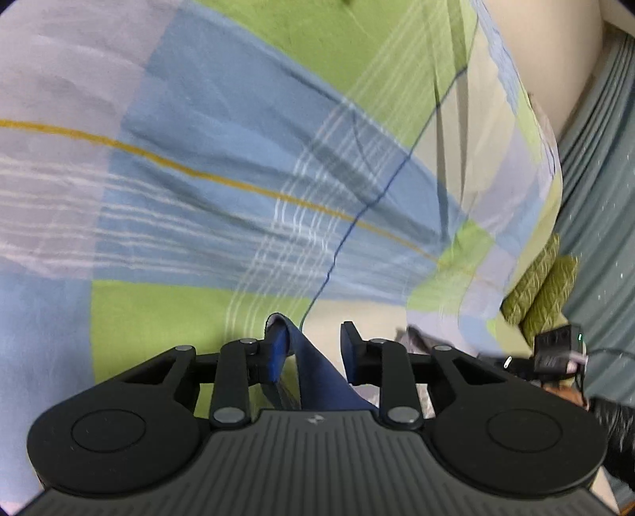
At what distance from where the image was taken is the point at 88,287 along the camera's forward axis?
4.73 inches

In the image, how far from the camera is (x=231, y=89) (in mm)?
111

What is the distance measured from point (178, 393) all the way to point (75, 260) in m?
0.10

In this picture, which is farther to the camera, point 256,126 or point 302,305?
point 302,305

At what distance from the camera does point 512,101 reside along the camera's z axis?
24.5 centimetres

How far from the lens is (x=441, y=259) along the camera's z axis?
334 millimetres

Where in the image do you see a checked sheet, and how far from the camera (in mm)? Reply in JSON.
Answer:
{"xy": [199, 179], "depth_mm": 128}

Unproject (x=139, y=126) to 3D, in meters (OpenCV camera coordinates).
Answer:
(-0.075, -0.056, 0.099)

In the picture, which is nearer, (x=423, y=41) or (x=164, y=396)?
(x=164, y=396)

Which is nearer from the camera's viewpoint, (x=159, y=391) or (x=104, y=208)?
(x=159, y=391)

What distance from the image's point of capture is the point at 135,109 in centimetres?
9.5

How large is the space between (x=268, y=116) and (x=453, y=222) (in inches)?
9.34

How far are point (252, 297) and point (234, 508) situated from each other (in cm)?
16.2

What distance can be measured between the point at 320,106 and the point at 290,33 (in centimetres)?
4.2

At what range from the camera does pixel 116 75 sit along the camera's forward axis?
8.2 cm

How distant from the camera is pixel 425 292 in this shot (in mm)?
366

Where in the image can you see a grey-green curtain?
[595,179]

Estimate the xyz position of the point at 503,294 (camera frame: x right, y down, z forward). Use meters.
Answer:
(0.392, 0.072, 0.534)

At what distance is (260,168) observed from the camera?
0.14m
